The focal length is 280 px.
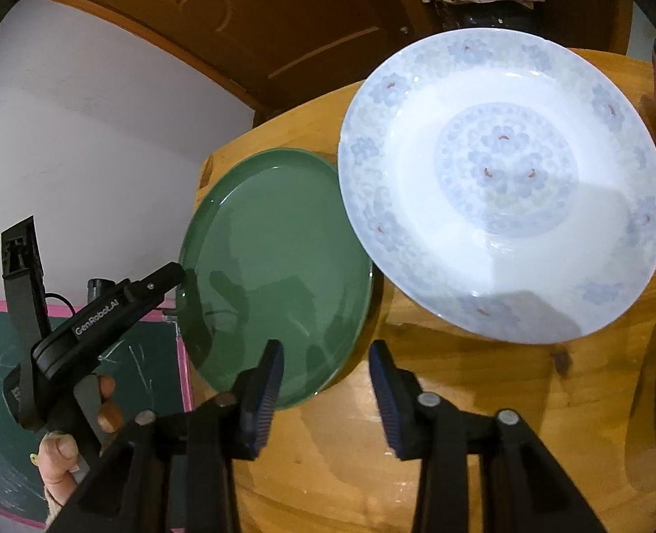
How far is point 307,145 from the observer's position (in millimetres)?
199

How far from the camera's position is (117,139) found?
591mm

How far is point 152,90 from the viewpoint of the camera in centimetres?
68.8

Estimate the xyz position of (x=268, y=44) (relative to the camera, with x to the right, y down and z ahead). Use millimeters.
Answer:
(-241, -912, 833)

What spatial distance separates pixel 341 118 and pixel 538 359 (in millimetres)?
202

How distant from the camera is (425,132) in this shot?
143 mm

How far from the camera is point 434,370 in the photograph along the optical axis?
5.06 inches

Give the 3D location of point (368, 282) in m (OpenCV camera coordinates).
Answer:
(0.021, 0.008, 0.138)

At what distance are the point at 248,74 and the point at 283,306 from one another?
1.255m

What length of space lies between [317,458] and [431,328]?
11.6 centimetres

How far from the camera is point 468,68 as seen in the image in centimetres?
12.5

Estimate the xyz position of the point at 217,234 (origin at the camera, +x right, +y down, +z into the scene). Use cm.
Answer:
(-9.4, -2.8, 21.9)

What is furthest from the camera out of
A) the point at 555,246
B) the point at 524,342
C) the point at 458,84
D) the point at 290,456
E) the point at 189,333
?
the point at 189,333

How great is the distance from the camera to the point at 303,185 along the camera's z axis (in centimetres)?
17.7

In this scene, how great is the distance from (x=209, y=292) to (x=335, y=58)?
1.172 m

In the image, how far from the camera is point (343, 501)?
0.136 meters

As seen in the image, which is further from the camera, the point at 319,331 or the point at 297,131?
the point at 297,131

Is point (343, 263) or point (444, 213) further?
point (343, 263)

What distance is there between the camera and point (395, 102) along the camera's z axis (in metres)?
0.146

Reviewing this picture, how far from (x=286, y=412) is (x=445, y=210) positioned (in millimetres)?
163

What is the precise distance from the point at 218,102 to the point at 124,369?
3.648ft

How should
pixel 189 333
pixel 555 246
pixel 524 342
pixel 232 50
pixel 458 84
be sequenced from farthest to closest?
pixel 232 50 → pixel 189 333 → pixel 458 84 → pixel 555 246 → pixel 524 342
